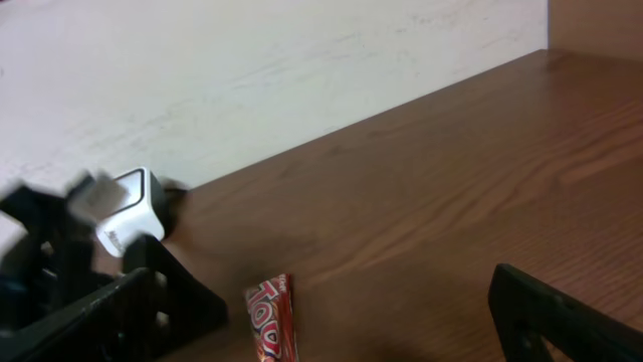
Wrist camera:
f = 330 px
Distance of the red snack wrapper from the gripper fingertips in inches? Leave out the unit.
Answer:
8.5
